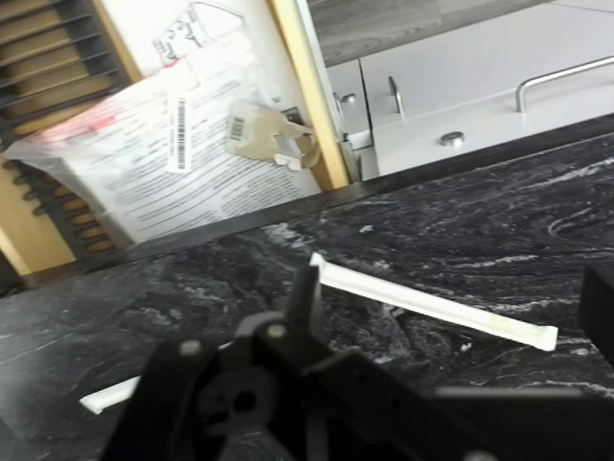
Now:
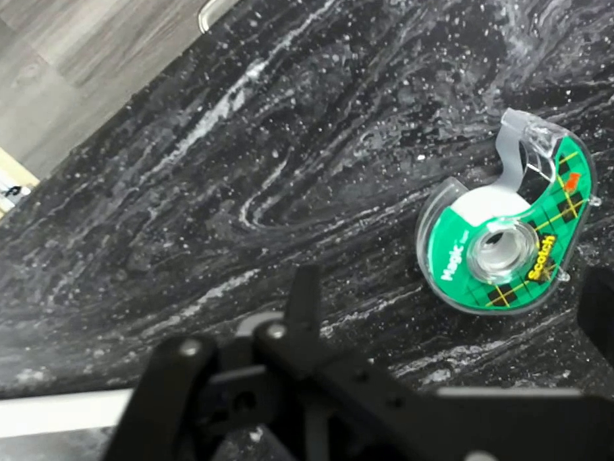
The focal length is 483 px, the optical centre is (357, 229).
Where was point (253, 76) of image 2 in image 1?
[607, 163]
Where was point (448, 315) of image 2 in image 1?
hidden
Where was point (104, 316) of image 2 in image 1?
[445, 248]
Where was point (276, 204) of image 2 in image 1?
[570, 226]
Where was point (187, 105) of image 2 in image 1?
[568, 163]
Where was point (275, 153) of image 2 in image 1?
[588, 202]
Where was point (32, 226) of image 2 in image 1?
[450, 189]
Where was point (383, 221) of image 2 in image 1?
[613, 256]
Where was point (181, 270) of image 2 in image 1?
[501, 240]
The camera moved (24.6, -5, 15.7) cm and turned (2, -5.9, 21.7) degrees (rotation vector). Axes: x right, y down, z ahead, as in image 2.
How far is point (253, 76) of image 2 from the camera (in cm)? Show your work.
Match in image 1: (607, 163)
Lens distortion: small
Without the rotation = (607, 163) rotated by (-2, 5.9, -21.7) degrees = (628, 75)
Shift in x = 628 − 253 = 375 px
Pixels from centre = 628 − 357 = 271 px
Depth = (focal length × move right − pixels from centre × move ahead) / shift = (483 × 24.6 − 271 × 15.7) / 375 = (11881.8 − 4254.7) / 375 = 7627.1 / 375 = 20.3 cm
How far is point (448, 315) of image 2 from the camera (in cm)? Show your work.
Match in image 1: hidden, so can't triangulate
Estimated depth ≈ 26.6 cm
